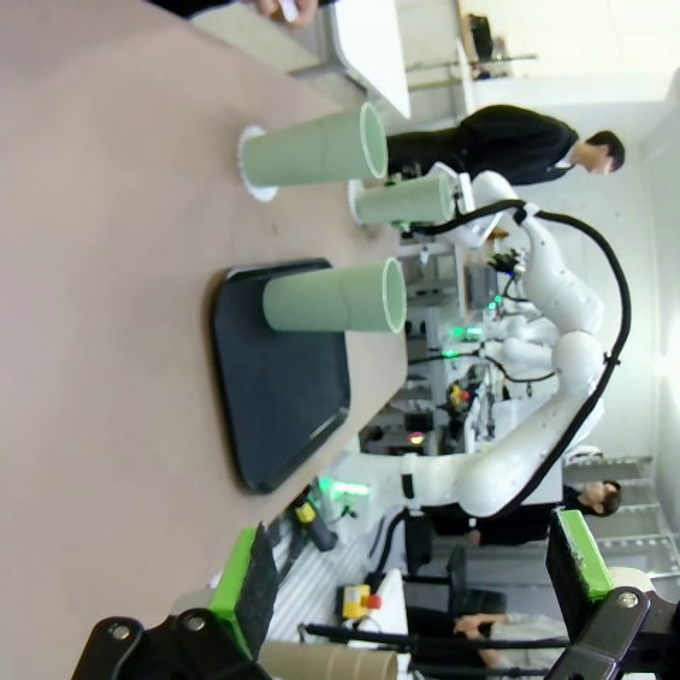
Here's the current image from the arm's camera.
**Question:** What does the cup @ column 350, row 298 measure across? In cm, please.
**Answer:** ~7.1 cm.

**Question:** Let me know the length of the cup @ column 350, row 298. In cm, please.
**Answer:** ~17.5 cm.

